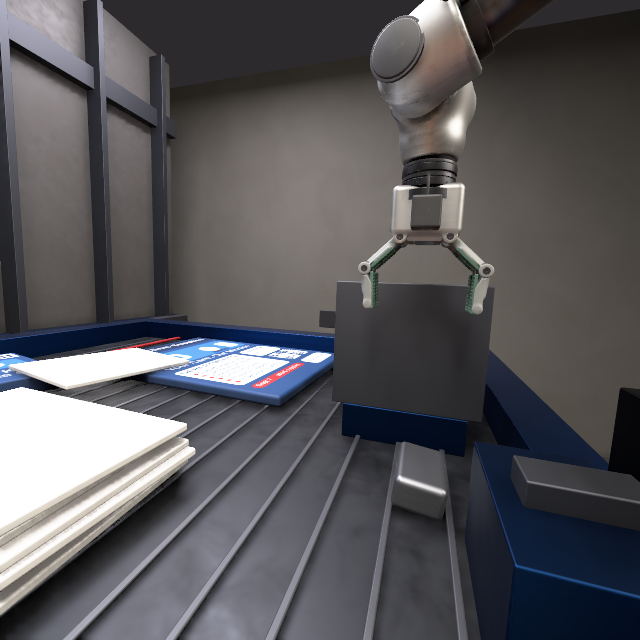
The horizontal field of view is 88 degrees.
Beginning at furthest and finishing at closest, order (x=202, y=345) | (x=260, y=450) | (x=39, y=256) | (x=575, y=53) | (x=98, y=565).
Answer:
(x=575, y=53) > (x=39, y=256) > (x=202, y=345) > (x=260, y=450) > (x=98, y=565)

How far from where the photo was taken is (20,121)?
136.7 cm

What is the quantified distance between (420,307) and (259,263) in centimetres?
233.3

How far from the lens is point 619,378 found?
80.64 inches

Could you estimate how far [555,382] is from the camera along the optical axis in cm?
215.5

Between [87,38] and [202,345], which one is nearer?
[202,345]

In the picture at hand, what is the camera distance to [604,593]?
0.175 metres

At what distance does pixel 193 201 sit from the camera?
9.307ft

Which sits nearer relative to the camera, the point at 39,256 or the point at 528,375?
the point at 39,256

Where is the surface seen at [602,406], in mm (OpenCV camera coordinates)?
(1802, 552, 2090)

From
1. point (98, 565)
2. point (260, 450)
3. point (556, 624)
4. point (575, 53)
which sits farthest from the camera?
point (575, 53)

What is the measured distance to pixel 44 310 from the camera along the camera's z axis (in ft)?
4.933

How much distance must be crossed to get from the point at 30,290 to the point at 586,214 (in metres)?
3.016

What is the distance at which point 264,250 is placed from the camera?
2683 mm

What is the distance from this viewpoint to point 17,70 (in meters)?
1.345

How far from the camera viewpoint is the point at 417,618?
0.265 meters

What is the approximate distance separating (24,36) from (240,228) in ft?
5.091

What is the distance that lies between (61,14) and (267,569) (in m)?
2.296

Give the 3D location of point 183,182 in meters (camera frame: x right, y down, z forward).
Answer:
(-1.186, -1.195, 2.848)

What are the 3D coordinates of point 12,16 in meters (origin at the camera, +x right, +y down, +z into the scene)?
(-1.199, -1.183, 1.277)

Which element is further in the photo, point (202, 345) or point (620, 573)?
point (202, 345)

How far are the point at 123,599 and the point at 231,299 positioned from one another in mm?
2650

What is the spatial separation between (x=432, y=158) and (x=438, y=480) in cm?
36.9
